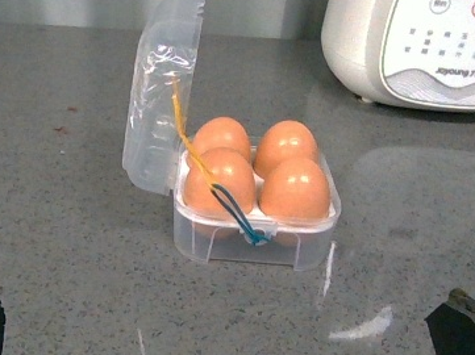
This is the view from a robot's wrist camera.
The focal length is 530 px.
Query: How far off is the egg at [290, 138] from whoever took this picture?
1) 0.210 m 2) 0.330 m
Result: 2)
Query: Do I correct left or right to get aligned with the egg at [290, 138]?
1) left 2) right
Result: 2)
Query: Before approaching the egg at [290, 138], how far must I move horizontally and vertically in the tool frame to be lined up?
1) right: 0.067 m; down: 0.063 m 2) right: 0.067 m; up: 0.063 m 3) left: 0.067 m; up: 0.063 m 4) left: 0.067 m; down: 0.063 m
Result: 1)
